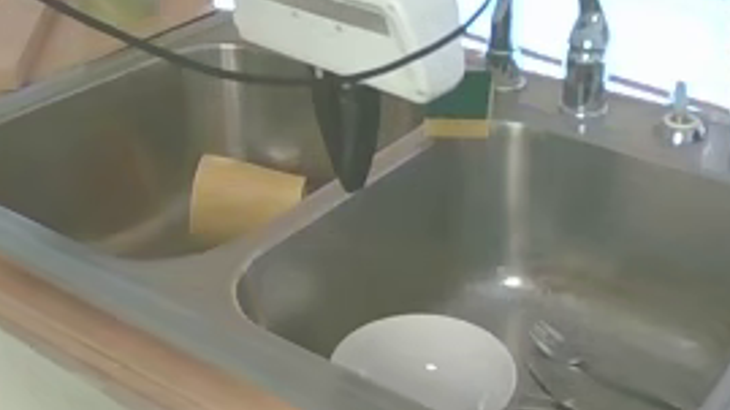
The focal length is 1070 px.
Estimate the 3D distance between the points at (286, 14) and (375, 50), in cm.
9.1
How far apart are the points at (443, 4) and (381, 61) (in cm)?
5.5
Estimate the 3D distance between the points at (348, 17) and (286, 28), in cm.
6.9
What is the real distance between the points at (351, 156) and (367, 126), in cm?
2.4
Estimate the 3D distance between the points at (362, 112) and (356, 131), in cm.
1.4
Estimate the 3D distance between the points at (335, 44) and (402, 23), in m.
0.081
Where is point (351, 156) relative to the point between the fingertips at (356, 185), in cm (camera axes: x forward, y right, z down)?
-2.8, -0.1, -2.3
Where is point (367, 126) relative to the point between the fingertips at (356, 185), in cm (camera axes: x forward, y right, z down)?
-3.0, 1.1, -4.3
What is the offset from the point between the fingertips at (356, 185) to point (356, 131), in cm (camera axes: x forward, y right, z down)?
-3.6, 0.4, -4.0
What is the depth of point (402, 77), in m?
0.652
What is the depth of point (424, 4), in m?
0.632
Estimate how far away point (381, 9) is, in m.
0.649
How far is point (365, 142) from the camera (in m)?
0.738
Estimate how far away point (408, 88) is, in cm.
65.2
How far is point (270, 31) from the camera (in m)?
0.740
